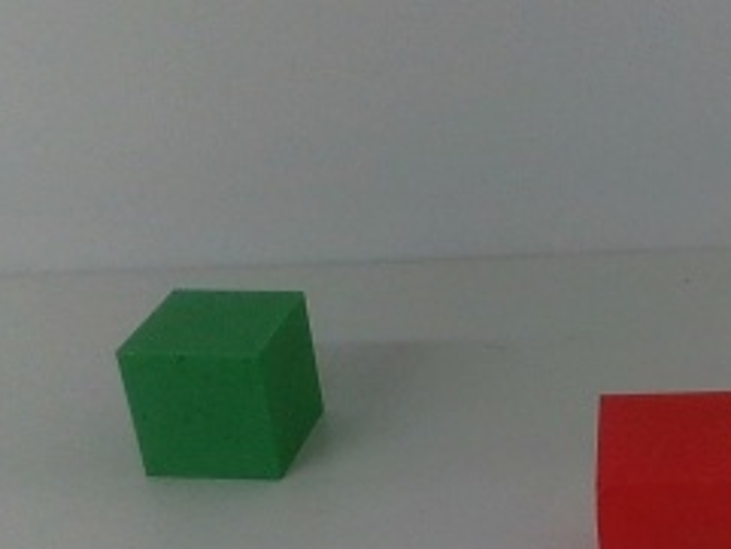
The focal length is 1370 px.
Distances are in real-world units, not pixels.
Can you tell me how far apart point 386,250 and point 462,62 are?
101 millimetres

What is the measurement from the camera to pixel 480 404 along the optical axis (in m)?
0.53

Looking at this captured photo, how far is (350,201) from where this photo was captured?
2.154ft

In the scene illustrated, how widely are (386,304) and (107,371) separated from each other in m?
0.12

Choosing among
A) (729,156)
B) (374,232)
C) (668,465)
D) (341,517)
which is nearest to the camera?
(668,465)

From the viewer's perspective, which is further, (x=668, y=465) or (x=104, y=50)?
(x=104, y=50)

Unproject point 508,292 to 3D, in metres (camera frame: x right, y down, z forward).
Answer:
(0.064, 0.008, 0.618)

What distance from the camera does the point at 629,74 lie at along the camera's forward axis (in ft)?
2.00

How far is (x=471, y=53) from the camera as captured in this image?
2.026ft

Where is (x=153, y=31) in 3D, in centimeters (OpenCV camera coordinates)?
(-9.3, -10.7, 63.3)

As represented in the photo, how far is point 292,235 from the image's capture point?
2.189 feet

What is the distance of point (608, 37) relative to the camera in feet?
1.99

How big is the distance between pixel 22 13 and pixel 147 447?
0.23 metres

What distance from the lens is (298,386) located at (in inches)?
19.99

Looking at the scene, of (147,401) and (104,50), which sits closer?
(147,401)

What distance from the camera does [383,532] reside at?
17.90 inches

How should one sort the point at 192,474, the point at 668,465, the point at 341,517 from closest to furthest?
the point at 668,465 < the point at 341,517 < the point at 192,474

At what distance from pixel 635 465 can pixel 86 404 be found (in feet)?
0.86

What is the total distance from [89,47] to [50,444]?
0.19m

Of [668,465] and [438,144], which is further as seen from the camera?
[438,144]

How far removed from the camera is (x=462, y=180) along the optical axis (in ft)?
2.11

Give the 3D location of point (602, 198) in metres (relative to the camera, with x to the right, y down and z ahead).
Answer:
(0.111, -0.036, 0.638)

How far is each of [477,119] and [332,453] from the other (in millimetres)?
194
